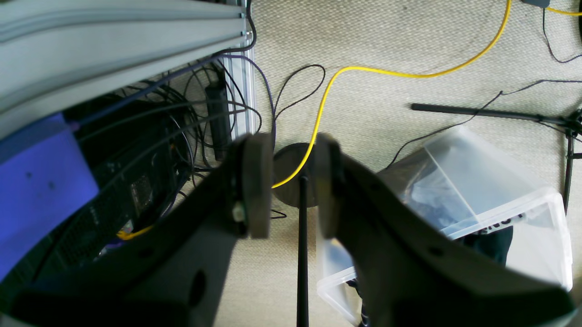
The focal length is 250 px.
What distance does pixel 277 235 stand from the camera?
88.9cm

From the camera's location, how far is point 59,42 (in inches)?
5.09

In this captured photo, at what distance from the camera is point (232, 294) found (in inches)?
42.76

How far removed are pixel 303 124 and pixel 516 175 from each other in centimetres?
45.7

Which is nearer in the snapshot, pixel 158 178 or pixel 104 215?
pixel 104 215

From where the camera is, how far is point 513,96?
1.992 feet

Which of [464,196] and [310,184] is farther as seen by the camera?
[310,184]

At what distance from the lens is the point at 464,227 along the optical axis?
0.457 meters

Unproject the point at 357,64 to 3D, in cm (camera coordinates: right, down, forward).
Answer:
(15.5, -23.3, 58.4)

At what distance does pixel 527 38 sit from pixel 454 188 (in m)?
0.375

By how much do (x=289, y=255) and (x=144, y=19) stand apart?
2.897ft

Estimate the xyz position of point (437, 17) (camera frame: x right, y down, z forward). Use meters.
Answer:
(0.313, -0.313, 0.530)

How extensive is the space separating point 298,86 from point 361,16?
201 millimetres

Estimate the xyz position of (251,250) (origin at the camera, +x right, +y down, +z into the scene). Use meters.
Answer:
(-0.149, 0.323, 0.934)

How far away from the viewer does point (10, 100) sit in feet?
0.365

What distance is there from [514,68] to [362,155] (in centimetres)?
40.0

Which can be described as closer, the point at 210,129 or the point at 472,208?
the point at 472,208

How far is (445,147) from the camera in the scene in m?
0.634

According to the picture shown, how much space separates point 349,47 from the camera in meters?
0.565

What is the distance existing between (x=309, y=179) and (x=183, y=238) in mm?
660

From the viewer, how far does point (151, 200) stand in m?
0.563
